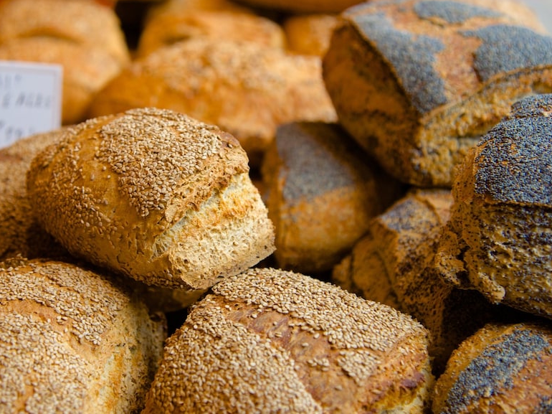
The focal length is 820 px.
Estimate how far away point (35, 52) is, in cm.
89.4
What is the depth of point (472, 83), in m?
0.558
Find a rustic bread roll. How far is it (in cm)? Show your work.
Pixel: (224, 88)
Opposite edges: (110, 81), (327, 95)
Span in the image = √((327 - 110)² + (95 - 81)²) = 217 px
True span ≈ 19.8 cm
Distance = focal length × true span / span in the image = 820 × 19.8 / 217 = 74.8 cm
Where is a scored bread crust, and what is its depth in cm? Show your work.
Pixel: (153, 198)
Opposite edges: (31, 166), (271, 231)
Span in the image = √((271 - 31)² + (231 - 166)²) = 249 px
True span ≈ 15.2 cm
Distance = focal length × true span / span in the image = 820 × 15.2 / 249 = 50.1 cm
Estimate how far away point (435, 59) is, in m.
0.570
